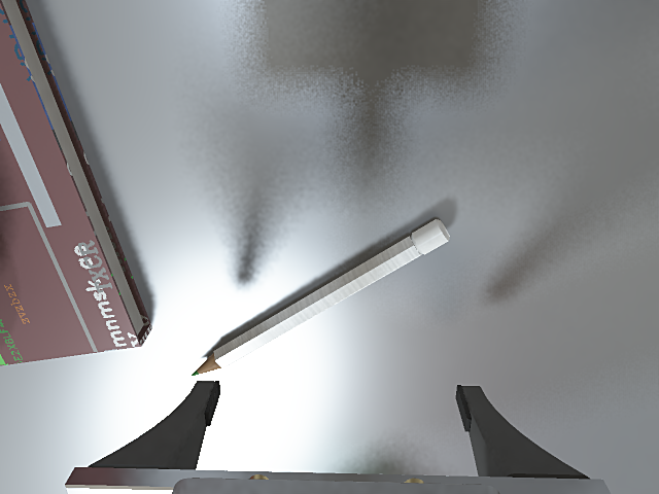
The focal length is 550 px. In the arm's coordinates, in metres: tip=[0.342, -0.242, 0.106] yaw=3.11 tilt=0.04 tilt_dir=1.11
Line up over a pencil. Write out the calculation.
Pencil: at (328, 295)
Going straight down, the gripper lands at: (339, 344)
Gap right in the picture ≈ -0.003 m
Gap up in the picture ≈ 0.024 m
Picture right, in the arm's axes = (cos(yaw), sin(yaw)) = (cos(3.11), sin(3.11)) = (-1.000, 0.032)
Picture up, in the arm's axes = (-sin(yaw), cos(yaw)) = (-0.032, -1.000)
Move = gap right × picture right + gap up × picture up = -0.003 × (-1.000, 0.032) + 0.024 × (-0.032, -1.000) = (0.002, -0.024) m
Target = tip + move = (0.342, -0.242) + (0.002, -0.024) = (0.344, -0.266) m
Distance to move = √(0.002² + (-0.024)²) = 0.024 m
Already lined up (within 0.02 m)? 0.024 ≥ 0.02, so no
